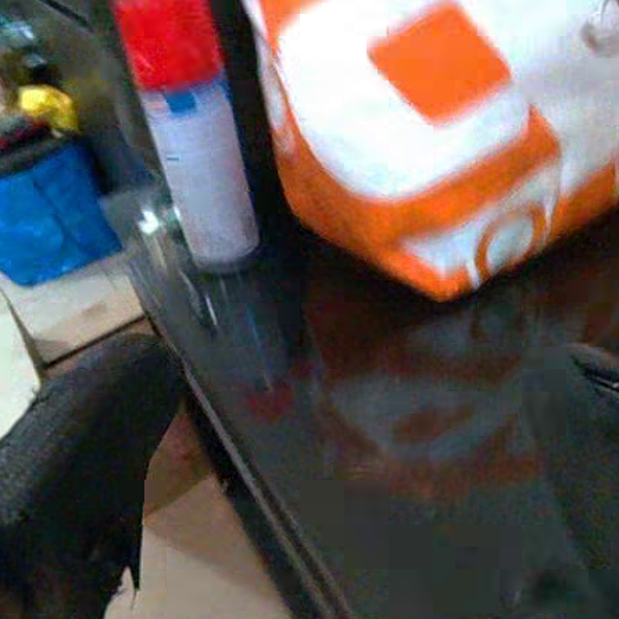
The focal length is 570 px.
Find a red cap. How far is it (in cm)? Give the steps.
Location: (168, 32)
Edge pixels: (126, 47), (215, 24)
Size in pixels = √((215 - 126)² + (47 - 24)²) = 92 px
Actual size ≈ 5.6 cm
Distance = focal length · actual size / size in pixels = 570 · 5.6 / 92 = 34.7 cm
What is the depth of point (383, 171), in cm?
32.2
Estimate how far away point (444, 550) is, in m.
0.26
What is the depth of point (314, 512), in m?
0.28
